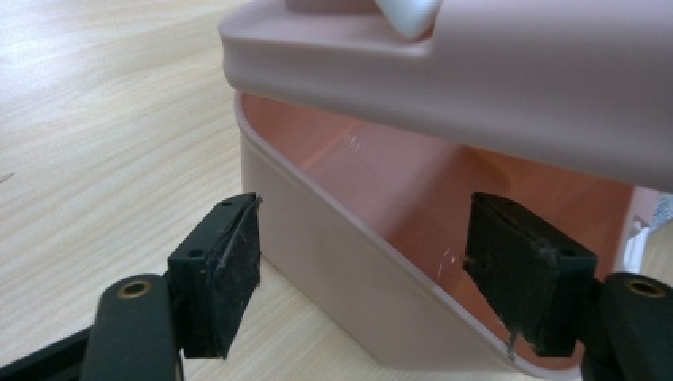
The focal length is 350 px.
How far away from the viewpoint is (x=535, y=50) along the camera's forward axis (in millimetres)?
64

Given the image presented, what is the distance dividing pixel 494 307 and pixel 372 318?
0.097 metres

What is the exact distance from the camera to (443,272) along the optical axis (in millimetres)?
254

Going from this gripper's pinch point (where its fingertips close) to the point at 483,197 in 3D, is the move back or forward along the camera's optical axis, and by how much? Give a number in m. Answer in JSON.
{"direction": "back", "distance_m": 0.018}

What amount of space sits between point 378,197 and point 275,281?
102mm

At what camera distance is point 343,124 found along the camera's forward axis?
0.288 metres

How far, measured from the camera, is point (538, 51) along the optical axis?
0.064m

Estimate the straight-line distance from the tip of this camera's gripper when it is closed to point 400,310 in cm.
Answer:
5.6

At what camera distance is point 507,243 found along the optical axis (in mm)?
83

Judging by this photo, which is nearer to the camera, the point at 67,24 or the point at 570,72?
the point at 570,72

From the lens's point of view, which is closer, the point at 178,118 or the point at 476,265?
the point at 476,265

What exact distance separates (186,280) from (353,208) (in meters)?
0.199

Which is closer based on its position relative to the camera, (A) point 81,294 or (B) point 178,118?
(A) point 81,294

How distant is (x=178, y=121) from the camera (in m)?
0.265

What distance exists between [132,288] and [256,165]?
9.6 cm

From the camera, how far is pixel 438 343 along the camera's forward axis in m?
0.140

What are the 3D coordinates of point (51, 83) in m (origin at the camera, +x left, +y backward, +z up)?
(0.213, -0.255, 0.080)

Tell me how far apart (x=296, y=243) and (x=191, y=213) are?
95 millimetres

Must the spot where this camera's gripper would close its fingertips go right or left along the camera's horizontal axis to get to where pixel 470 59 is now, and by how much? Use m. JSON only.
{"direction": "right", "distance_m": 0.018}

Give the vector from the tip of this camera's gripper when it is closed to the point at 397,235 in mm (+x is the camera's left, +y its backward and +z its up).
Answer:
(-36, -146, -26)

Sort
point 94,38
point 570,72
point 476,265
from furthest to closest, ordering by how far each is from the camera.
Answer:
point 94,38 → point 476,265 → point 570,72

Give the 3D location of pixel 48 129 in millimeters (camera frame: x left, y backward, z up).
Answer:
(201, -238, 43)

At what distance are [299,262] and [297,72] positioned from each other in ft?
0.424

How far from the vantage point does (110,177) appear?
23.2cm

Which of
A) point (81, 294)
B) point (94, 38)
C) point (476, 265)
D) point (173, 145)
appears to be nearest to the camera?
point (476, 265)

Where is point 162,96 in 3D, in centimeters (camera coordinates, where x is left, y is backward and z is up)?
(13.9, -27.3, 7.6)

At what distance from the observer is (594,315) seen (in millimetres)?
65
